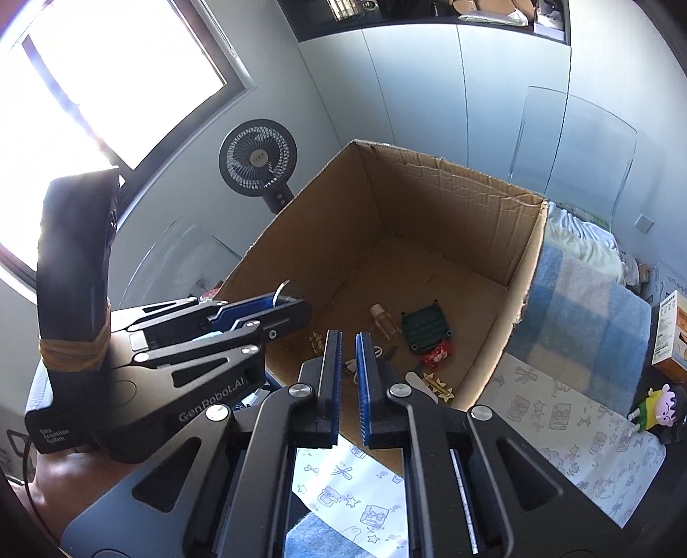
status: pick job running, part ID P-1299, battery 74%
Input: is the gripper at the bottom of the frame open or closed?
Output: The jaws look nearly closed, with just a narrow gap between the tips.
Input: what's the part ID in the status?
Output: The part ID is P-1299.
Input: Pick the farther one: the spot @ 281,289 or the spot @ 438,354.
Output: the spot @ 438,354
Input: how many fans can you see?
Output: Just one.
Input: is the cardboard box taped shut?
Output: No, it's open.
